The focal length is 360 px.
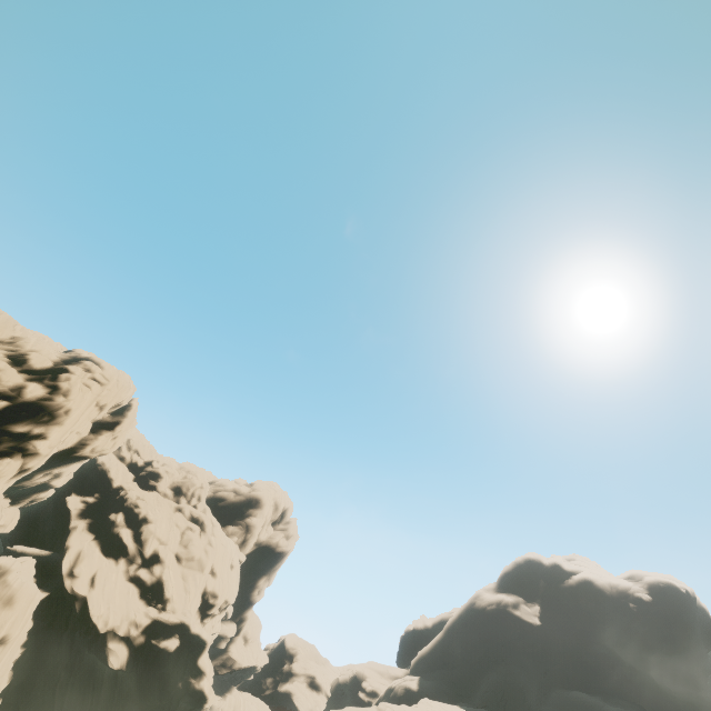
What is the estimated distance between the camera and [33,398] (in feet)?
112

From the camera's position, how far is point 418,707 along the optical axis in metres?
45.0

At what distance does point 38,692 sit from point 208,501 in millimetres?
42076

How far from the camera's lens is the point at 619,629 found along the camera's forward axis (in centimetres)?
6247

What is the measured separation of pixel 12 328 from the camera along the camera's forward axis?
41.1 metres

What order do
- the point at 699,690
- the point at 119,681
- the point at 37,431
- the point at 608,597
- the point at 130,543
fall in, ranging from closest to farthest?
the point at 37,431, the point at 119,681, the point at 130,543, the point at 699,690, the point at 608,597

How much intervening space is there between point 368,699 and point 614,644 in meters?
44.1

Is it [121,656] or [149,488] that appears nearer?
[121,656]

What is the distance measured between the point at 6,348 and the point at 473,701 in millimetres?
80896

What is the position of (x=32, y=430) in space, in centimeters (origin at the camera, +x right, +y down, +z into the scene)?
(-3078, 715, 3391)

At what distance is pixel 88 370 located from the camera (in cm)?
4062

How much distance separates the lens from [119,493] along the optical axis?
53875mm

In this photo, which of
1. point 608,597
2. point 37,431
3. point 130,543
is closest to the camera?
point 37,431

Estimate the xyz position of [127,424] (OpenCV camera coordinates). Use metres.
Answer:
(-29.60, 9.00, 46.09)

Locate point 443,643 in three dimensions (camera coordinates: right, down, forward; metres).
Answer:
(17.25, 56.31, 69.44)

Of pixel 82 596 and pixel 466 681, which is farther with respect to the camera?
pixel 466 681

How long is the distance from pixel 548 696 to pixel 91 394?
258ft

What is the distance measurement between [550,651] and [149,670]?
2436 inches

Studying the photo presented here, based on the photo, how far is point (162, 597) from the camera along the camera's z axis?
1692 inches

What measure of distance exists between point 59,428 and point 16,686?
22.6 meters

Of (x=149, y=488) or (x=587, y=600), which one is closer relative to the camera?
(x=149, y=488)

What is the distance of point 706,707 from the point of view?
174 feet

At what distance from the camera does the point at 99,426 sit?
44031 millimetres
